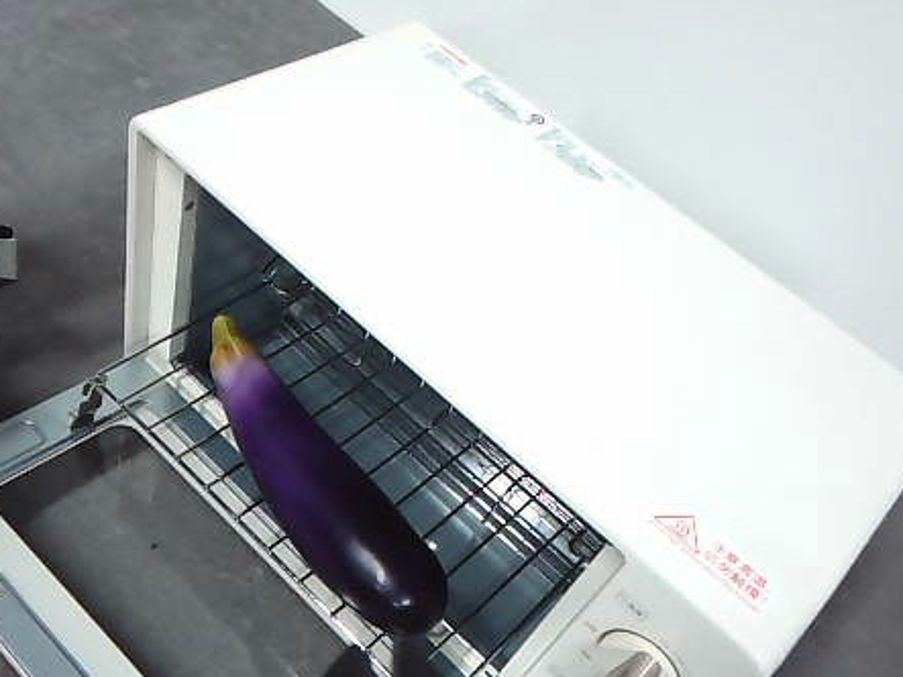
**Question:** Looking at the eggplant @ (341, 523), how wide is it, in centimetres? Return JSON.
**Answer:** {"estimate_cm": 4.3}

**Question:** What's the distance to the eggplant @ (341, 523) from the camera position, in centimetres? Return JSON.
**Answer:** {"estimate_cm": 40.9}

